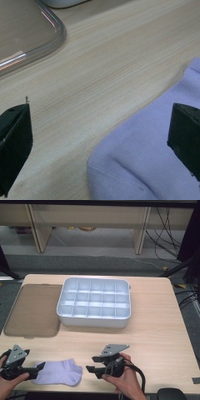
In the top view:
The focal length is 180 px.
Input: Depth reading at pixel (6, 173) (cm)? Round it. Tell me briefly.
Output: About 7 centimeters from the camera.
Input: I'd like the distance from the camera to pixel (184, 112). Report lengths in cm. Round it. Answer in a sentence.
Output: I'd say 8 centimeters.
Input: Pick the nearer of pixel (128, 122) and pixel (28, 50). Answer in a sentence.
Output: Pixel (128, 122) is closer to the camera.
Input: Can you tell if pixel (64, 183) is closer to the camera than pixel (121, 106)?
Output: yes
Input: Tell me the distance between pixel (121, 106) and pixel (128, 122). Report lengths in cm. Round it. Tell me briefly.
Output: Around 2 centimeters.
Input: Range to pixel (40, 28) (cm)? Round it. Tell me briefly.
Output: 21 centimeters from the camera.
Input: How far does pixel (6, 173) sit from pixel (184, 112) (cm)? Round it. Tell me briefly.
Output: Close to 8 centimeters.
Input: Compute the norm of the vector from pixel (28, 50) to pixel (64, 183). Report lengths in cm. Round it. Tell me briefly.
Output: About 14 centimeters.
